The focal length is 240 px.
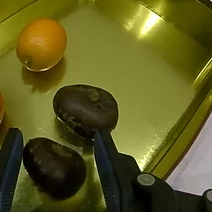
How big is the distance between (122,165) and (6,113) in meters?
0.10

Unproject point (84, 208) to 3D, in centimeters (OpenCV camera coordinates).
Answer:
(-1.0, 6.4, 13.8)

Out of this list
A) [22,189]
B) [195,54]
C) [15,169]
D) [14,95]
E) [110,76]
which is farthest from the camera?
[195,54]

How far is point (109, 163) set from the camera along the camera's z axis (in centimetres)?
9.7

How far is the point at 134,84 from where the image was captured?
182mm

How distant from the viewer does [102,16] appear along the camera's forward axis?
20.9 centimetres

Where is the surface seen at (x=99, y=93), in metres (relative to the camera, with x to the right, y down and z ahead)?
(-0.004, -0.007, 0.143)

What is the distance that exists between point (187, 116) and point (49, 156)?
4.47 inches

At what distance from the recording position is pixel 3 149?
94 mm

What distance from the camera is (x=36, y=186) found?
13.9cm

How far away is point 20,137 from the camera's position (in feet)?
0.35

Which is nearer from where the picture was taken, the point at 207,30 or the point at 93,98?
the point at 93,98

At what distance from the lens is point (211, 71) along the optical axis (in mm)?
201

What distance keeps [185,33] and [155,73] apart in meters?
0.06

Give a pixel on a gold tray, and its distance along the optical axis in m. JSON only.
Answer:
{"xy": [206, 79], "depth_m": 0.196}

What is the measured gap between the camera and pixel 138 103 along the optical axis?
0.18m

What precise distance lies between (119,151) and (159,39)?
10.9 centimetres

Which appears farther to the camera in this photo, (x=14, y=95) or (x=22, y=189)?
(x=14, y=95)

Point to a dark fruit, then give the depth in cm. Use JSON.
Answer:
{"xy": [56, 173], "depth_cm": 10.9}
